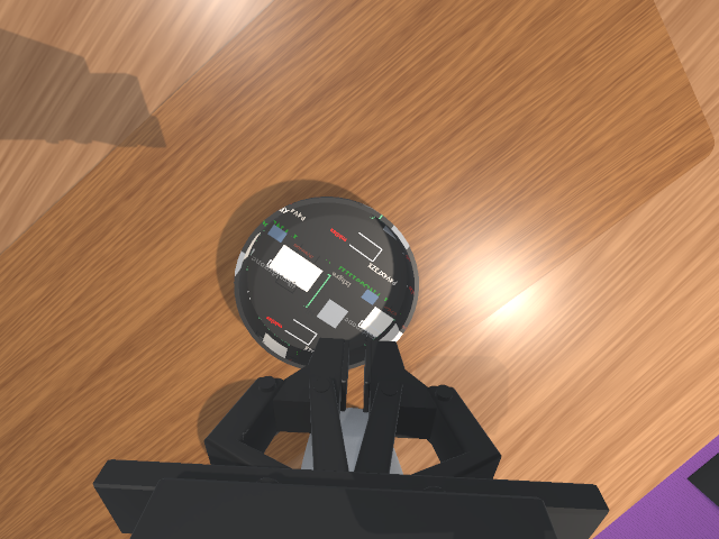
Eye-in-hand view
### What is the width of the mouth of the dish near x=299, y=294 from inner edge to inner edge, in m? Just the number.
0.126

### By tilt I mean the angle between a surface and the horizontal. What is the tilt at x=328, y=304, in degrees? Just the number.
0

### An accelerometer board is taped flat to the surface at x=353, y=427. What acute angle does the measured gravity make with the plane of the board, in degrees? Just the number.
6

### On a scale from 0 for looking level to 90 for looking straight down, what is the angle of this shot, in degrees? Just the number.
73

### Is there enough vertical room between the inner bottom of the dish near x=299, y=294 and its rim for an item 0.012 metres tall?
yes

